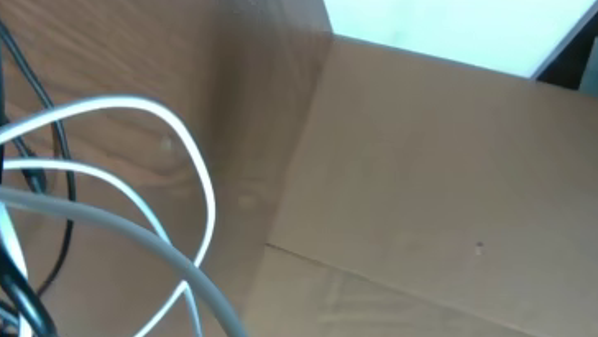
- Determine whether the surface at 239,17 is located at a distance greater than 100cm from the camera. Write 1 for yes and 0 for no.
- 0
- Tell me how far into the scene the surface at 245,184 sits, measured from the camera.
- roughly 77.9cm
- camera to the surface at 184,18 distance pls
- roughly 46.1cm
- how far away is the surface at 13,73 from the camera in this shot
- roughly 28.8cm
